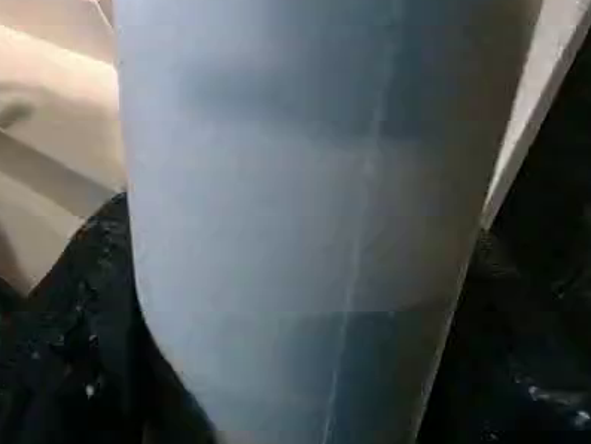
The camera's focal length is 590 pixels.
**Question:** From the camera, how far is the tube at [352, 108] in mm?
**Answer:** 47 mm

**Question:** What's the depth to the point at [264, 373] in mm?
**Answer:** 63 mm

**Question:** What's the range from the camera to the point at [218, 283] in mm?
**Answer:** 58 mm

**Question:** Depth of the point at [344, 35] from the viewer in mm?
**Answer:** 44 mm

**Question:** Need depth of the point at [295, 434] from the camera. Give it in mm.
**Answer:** 67 mm

